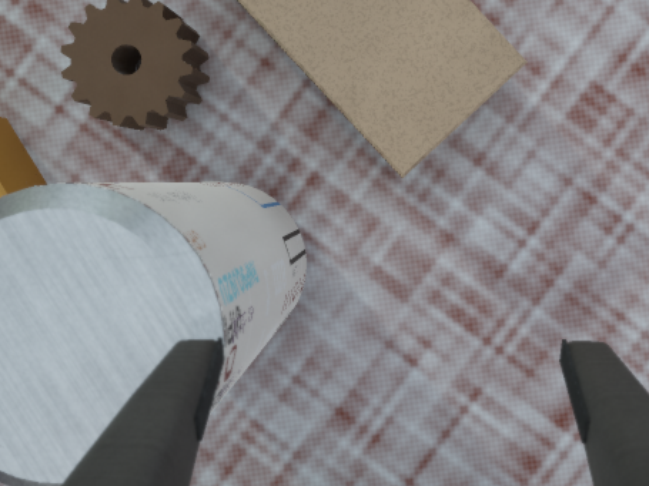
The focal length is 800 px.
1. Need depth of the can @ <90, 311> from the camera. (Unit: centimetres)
Estimated at 13.5 centimetres.
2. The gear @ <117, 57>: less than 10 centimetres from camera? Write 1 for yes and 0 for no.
0
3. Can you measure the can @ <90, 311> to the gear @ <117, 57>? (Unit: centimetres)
13.5 centimetres
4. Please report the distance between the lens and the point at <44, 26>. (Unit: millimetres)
The depth is 268 millimetres.
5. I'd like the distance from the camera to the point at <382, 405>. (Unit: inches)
10.5 inches, roughly.
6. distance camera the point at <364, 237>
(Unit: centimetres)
The camera is 26.4 centimetres from the point at <364, 237>.
